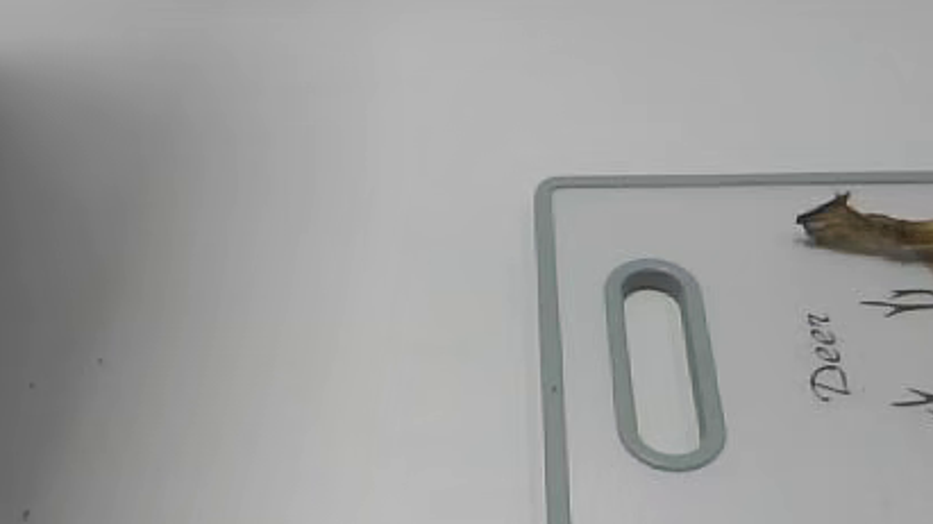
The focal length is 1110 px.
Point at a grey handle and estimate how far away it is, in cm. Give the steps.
Position in the image: (663, 277)
Edges: (615, 374), (711, 357)
Apparent size = sqrt((711 - 615)^2 + (374 - 357)^2) = 97 px
Actual size ≈ 3.9 cm
Distance = focal length * actual size / apparent size = 1110 * 3.9 / 97 = 44.6 cm
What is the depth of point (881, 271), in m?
0.470
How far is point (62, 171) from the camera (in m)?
0.542
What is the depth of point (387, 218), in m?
0.512
